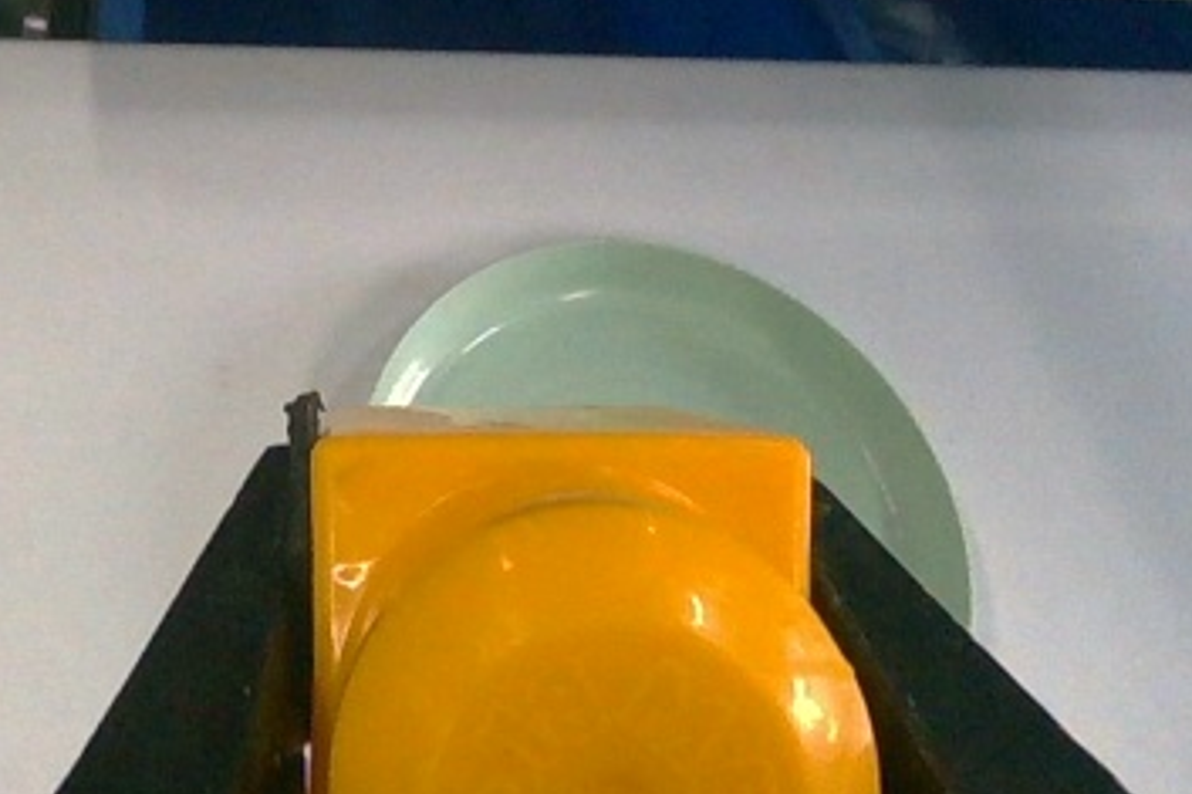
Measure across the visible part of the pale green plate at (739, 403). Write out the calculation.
True span ≈ 16.5 cm
Endpoints: (448, 294), (944, 481)
Span in pixels = √((944 - 448)² + (481 - 294)²) = 530 px
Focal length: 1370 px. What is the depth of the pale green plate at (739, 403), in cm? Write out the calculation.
Depth = focal length · true span / span in pixels = 1370 · 16.5 / 530 = 42.7 cm
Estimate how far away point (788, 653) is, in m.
0.066
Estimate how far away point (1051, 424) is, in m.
0.463
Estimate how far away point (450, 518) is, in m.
0.077
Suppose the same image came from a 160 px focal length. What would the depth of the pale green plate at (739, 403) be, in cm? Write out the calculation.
Depth = focal length · true span / span in pixels = 160 · 16.5 / 530 = 5.0 cm
